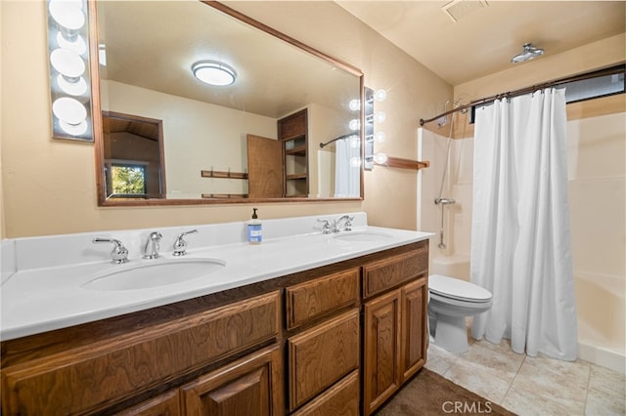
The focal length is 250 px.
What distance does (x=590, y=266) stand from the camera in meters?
2.04

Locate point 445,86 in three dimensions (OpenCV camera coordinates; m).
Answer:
(1.41, -1.30, 2.64)

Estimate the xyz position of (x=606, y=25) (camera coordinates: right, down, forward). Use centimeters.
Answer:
(214, -133, 181)

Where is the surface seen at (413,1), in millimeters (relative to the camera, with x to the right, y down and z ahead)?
(638, -1317, 1578)

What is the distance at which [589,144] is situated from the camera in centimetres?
205

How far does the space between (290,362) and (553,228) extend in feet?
6.26

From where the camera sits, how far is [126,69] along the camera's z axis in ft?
3.23

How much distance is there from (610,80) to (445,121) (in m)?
1.17

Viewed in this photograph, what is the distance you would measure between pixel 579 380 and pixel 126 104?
9.01 feet

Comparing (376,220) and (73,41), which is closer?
(73,41)

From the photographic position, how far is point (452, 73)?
8.17 ft

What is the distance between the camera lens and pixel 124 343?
55 cm

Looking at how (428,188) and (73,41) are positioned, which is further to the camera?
(428,188)

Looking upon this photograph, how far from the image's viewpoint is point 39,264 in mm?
812

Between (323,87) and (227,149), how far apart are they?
0.79 meters

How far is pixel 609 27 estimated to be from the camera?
1.83 m

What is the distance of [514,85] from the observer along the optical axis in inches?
93.3

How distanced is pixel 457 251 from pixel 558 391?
4.90ft

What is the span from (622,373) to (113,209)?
2.85 m

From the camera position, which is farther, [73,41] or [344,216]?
[344,216]

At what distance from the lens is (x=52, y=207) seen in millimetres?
847

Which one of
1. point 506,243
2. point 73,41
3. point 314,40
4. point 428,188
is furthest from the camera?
point 428,188

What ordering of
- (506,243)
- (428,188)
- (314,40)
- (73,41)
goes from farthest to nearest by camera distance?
(428,188), (506,243), (314,40), (73,41)
